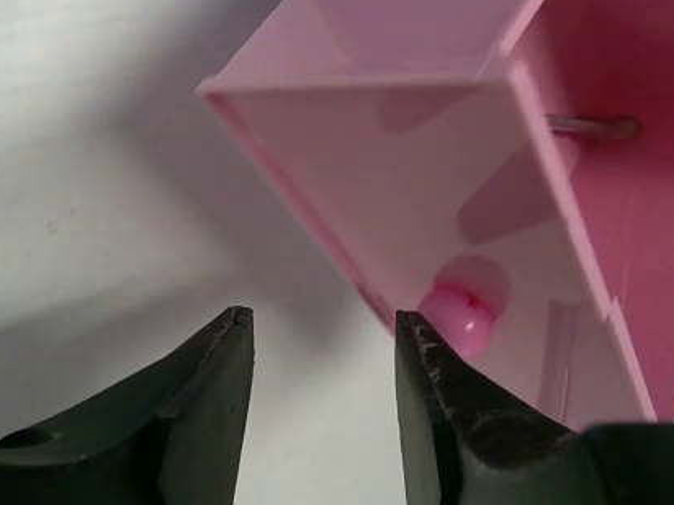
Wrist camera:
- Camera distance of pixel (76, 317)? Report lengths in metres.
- ~0.207 m
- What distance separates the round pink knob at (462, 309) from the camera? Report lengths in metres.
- ~0.152 m
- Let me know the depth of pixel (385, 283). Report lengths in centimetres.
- ~17.4 cm
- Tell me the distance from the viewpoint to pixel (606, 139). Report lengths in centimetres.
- ~27.7 cm
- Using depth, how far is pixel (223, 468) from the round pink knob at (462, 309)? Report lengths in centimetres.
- ~6.7 cm
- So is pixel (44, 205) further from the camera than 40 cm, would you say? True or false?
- False
